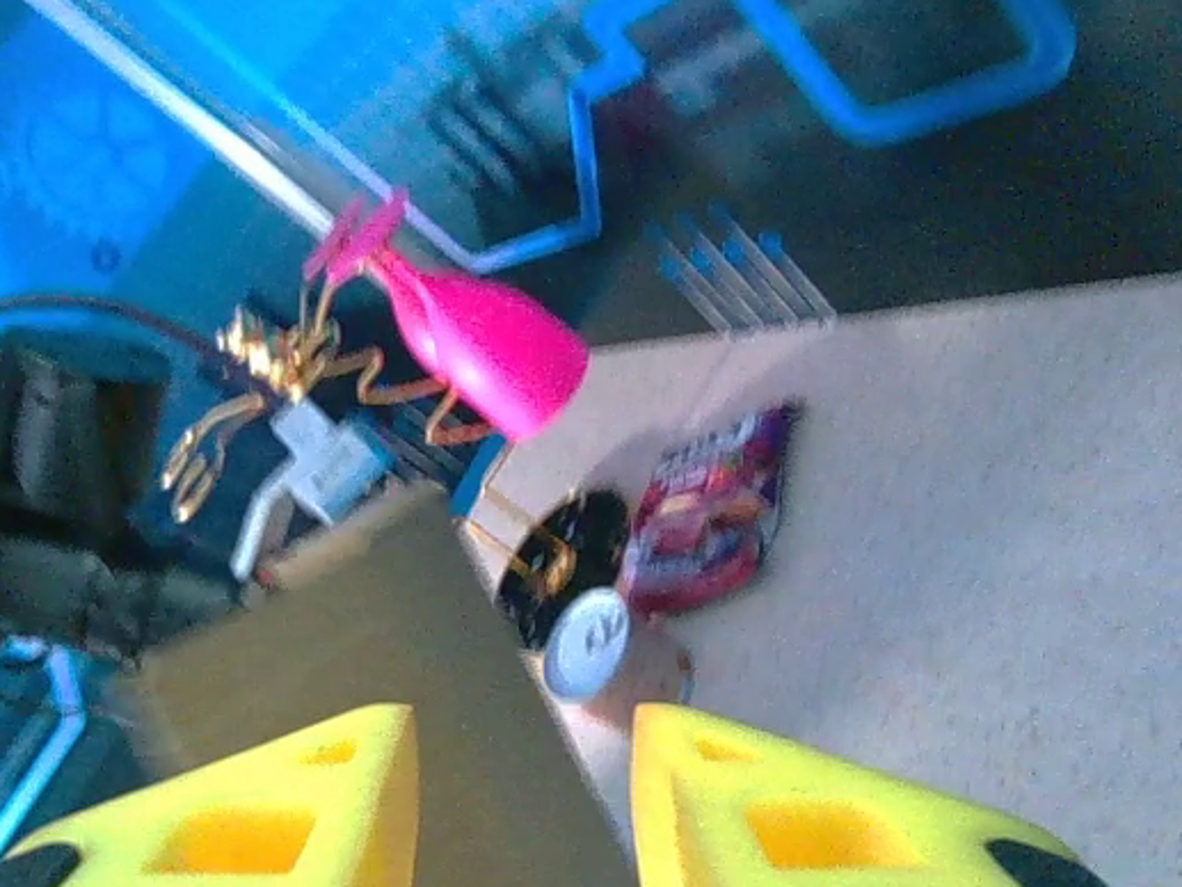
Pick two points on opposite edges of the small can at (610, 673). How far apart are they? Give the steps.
True size ≈ 6.6 cm
Opposite edges: (583, 708), (650, 624)
Size in pixels = √((650 − 583)² + (708 − 624)²) = 107 px
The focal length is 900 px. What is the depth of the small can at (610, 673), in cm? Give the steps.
Distance from the camera = focal length × true size ÷ size in pixels = 900 × 6.6 ÷ 107 = 55.5 cm
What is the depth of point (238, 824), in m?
0.072
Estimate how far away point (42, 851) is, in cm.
6.3
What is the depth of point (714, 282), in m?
0.716
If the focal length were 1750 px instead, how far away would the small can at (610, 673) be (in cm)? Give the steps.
Distance from the camera = focal length × true size ÷ size in pixels = 1750 × 6.6 ÷ 107 = 107.9 cm
